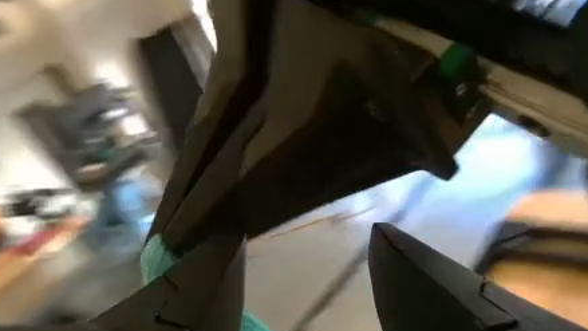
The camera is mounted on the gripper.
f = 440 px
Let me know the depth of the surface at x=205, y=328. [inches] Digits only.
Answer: 2.5
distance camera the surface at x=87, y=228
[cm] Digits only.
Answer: 314.0
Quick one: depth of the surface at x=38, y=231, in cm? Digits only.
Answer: 307.6
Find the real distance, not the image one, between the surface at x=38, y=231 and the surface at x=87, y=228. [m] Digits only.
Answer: 0.352
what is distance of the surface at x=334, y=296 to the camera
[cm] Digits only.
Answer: 219.2
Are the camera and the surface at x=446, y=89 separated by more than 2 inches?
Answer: yep
